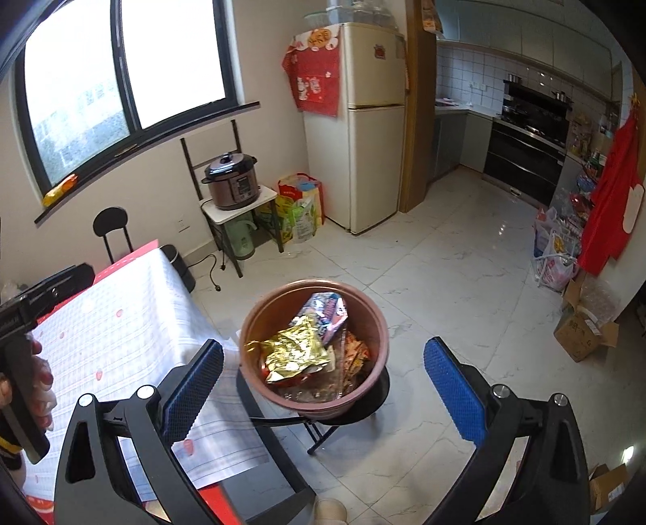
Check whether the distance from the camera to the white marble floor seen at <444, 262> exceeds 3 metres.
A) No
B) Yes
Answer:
A
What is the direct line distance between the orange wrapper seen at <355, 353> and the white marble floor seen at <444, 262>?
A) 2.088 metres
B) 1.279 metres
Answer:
B
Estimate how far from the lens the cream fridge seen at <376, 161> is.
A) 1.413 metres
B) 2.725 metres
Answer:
A
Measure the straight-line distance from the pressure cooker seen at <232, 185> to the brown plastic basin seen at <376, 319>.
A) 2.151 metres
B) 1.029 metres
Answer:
B
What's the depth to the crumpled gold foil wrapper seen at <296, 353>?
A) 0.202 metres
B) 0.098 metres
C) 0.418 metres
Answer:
C
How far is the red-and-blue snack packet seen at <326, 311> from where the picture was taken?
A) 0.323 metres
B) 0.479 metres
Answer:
B
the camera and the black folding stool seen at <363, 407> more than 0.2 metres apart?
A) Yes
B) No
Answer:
A
